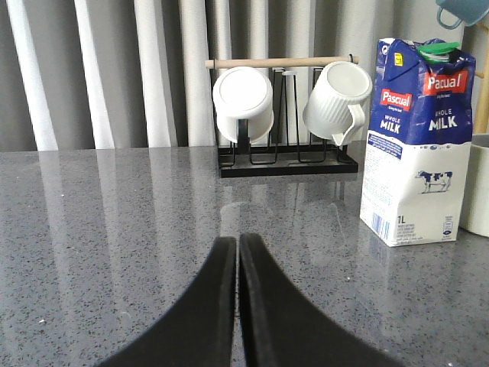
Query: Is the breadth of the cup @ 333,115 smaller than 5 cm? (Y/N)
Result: N
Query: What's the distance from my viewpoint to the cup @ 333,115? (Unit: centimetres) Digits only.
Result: 54.9
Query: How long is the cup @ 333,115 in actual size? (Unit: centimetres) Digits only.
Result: 11.7
